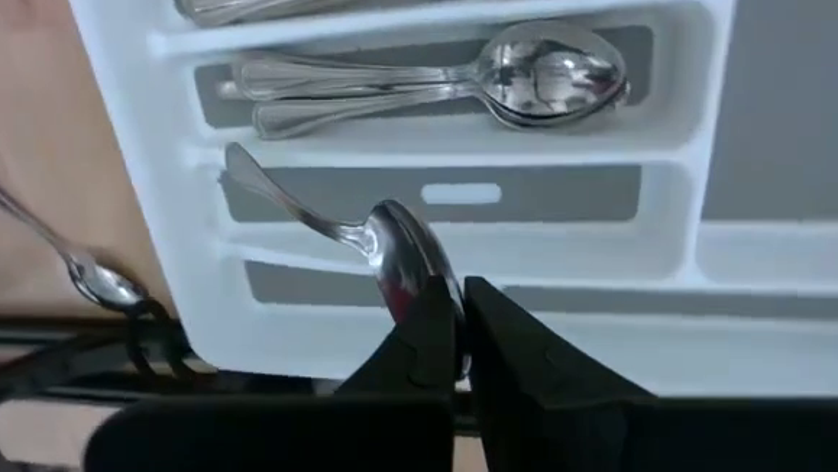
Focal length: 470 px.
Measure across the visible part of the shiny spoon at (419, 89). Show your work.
Physical size ~ 17.9 cm
Endpoints: (254, 110), (624, 64)
Apparent size = sqrt((624 - 254)**2 + (110 - 64)**2) = 373 px
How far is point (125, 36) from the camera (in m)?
0.222
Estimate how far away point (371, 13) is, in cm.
19.6
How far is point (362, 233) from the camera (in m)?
0.131
